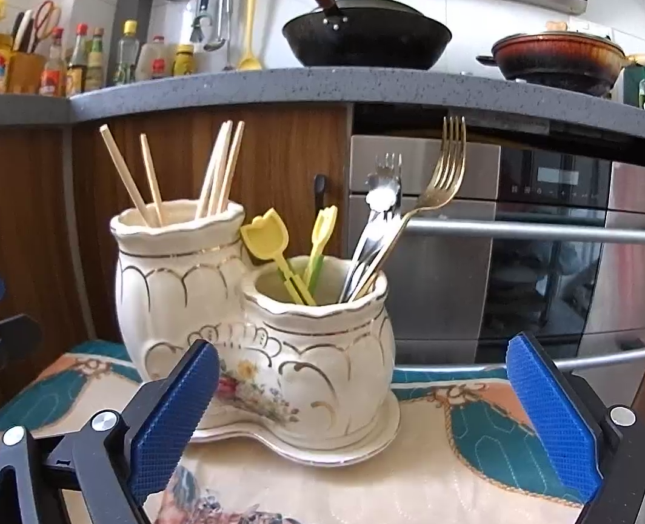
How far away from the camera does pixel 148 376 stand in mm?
197

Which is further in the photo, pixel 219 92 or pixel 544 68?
pixel 544 68

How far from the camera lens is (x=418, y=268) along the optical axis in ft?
1.619

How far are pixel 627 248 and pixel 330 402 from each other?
0.547 m

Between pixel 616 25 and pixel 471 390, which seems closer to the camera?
pixel 471 390

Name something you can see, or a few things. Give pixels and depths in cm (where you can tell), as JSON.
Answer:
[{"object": "steel oven", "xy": [547, 250], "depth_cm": 46.5}, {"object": "black wok", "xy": [365, 32], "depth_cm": 56.7}, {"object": "mat", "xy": [413, 517], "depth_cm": 16.7}, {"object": "gold fork", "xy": [425, 208]}, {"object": "red pan", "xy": [559, 56], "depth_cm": 53.7}, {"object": "white double ceramic utensil holder", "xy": [256, 323], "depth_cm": 18.9}]

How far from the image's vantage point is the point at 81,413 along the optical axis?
0.760ft

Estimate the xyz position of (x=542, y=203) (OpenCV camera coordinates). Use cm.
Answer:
(30.3, -7.8, 44.7)

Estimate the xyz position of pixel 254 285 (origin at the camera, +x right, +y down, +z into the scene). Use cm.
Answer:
(-3.7, 1.3, 20.2)

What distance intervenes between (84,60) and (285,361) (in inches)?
36.04

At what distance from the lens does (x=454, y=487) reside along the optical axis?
18.4 cm

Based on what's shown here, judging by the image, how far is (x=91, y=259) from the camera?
558 millimetres

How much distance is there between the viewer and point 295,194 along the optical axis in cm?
48.3

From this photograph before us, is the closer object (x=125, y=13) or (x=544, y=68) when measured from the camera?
(x=544, y=68)

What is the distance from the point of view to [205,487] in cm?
19.0

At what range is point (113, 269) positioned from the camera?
556 mm

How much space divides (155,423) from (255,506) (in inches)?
5.94

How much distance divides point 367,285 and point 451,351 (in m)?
0.375
